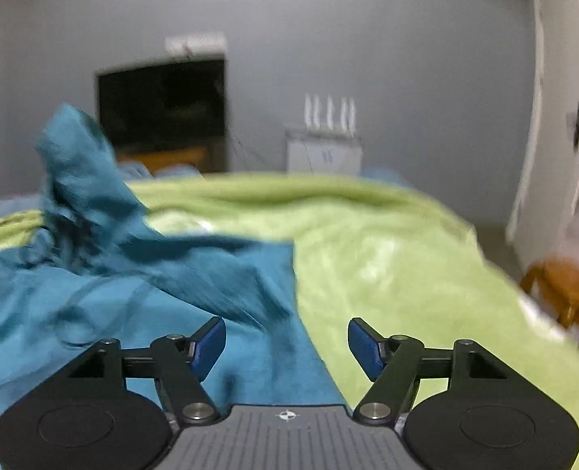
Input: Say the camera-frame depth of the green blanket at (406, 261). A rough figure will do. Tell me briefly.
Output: Close to 0.4m.
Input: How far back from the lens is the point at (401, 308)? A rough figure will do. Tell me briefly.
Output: 0.3m from the camera.
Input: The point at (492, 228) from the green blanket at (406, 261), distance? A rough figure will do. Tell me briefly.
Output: Around 2.2m, point to point.
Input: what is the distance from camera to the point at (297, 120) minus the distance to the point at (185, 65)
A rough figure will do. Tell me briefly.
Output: It's 0.3m deeper.
